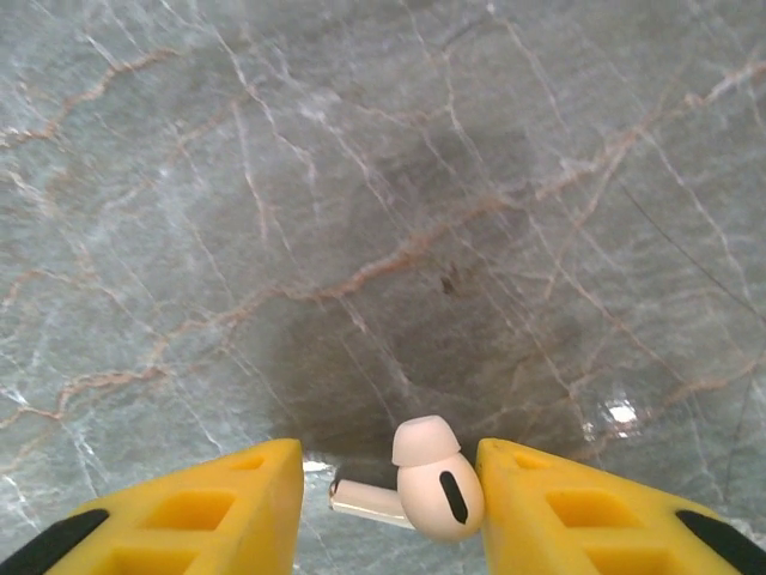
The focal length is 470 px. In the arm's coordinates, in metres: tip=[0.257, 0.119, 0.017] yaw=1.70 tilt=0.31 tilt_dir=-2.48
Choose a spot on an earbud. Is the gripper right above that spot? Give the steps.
Earbud: at (437, 482)
Spot straight below the gripper: (389, 459)
Error right in the image ≈ 0.009 m
Error up in the image ≈ 0.001 m
Image right, in the arm's axes = (cos(yaw), sin(yaw)) = (cos(1.70), sin(1.70)) = (-0.129, 0.992)
Image up, in the arm's axes = (-sin(yaw), cos(yaw)) = (-0.992, -0.129)
Move = error right × image right + error up × image up = 0.009 × (-0.129, 0.992) + 0.001 × (-0.992, -0.129) = (-0.002, 0.009) m
New position = tip + move = (0.257, 0.119) + (-0.002, 0.009) = (0.255, 0.128) m
Length of the move = √((-0.002)² + 0.009²) = 0.009 m
Lined up (within 0.02 m)? 0.009 < 0.02, so yes
